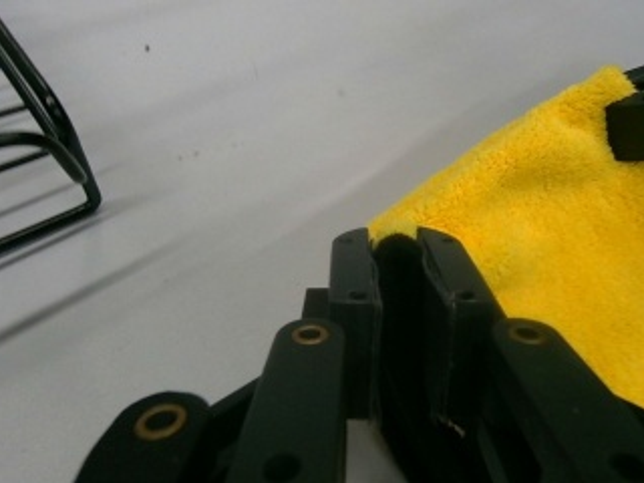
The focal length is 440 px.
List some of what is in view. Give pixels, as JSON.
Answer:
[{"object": "cloth", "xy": [574, 250]}]

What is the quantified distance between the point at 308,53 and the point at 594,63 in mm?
177

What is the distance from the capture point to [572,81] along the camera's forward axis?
0.784 feet

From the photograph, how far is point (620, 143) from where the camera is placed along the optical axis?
0.144m

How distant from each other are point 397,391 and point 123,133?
0.143 meters

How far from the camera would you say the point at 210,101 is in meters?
0.186

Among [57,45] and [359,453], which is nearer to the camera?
[359,453]

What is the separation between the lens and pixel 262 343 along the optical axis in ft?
0.449

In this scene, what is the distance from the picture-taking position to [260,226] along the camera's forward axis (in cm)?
15.9

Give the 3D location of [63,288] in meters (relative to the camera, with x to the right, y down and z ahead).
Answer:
(-0.078, 0.014, 0.137)

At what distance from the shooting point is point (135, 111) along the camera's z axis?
0.581 feet

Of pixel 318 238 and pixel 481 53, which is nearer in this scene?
pixel 318 238

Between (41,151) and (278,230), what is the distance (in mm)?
88

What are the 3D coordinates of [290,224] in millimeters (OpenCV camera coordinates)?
(-11, -6, 161)

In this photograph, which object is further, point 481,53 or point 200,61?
point 481,53

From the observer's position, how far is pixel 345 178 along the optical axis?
0.577ft

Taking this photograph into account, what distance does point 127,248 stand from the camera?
0.147 m

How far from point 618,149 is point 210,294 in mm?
147
